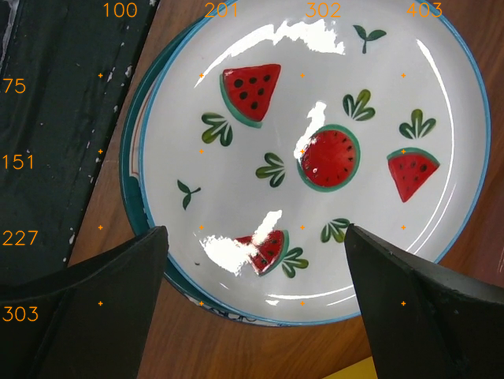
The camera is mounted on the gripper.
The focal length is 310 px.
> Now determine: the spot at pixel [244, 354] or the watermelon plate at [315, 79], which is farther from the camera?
The spot at pixel [244, 354].
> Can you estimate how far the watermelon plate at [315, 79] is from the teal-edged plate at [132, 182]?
11.7 cm.
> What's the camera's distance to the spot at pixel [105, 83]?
18.2 cm.
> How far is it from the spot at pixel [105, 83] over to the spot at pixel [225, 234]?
11.5 cm.
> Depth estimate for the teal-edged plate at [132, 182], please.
17.1 cm.
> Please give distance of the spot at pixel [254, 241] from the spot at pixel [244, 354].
12.0 cm.
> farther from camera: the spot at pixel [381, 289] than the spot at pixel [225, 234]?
No.
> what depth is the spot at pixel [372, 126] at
18.7 cm.
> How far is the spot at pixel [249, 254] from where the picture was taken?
20.1 cm.
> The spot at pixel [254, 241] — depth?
20.0 cm.
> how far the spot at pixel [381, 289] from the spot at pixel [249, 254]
10.8 cm.
